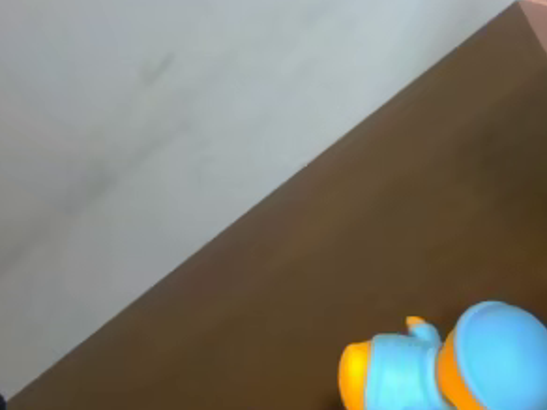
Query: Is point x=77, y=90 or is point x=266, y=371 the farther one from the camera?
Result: point x=77, y=90
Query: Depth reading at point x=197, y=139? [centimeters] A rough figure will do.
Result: roughly 62 centimetres
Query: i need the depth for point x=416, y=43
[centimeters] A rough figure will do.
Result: roughly 60 centimetres
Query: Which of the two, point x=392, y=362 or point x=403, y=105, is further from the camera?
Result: point x=403, y=105
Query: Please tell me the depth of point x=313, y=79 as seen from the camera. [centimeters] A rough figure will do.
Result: roughly 60 centimetres
